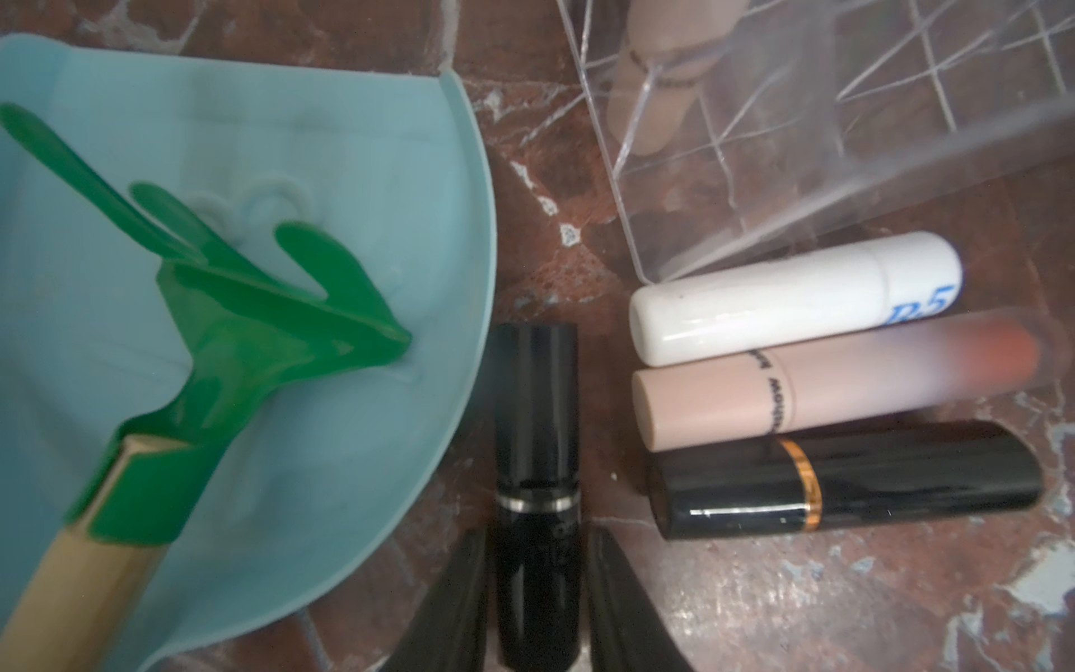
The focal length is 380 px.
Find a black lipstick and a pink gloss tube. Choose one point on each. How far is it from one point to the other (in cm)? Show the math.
Black lipstick: pixel (520, 376), depth ~ 8.5 cm
Pink gloss tube: pixel (826, 381), depth ~ 8.2 cm
Offset in the image plane ~ 6.7 cm
Depth offset = 8.5 - 8.2 = 0.3 cm
Straight-line distance = sqrt(offset in the image plane**2 + depth offset**2) = sqrt(6.7**2 + 0.3**2) = 6.7 cm
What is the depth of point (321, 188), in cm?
10.3
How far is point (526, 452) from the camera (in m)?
0.08
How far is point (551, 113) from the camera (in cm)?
10.4
